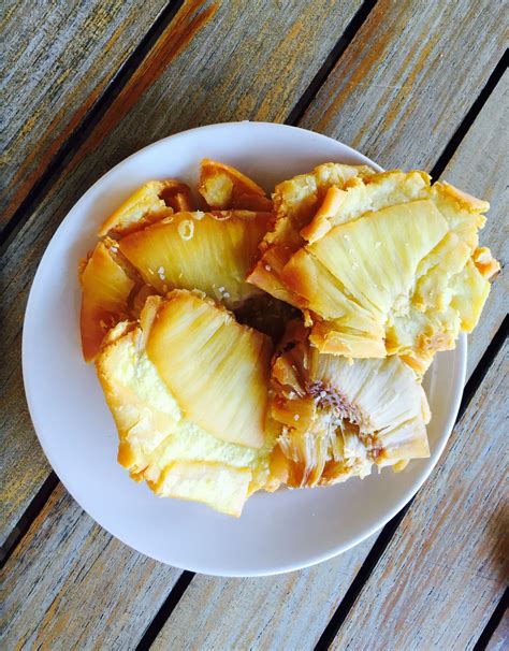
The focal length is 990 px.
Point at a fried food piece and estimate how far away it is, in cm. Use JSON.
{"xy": [343, 413], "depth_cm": 42.6}
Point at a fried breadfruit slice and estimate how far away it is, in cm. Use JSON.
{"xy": [393, 268], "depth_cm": 40.1}
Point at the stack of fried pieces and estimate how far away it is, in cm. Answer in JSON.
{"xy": [279, 324], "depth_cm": 44.6}
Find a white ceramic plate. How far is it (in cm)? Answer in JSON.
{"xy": [93, 425], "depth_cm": 46.6}
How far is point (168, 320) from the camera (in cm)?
41.1
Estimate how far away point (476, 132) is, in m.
0.514
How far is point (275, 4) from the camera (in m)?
0.497
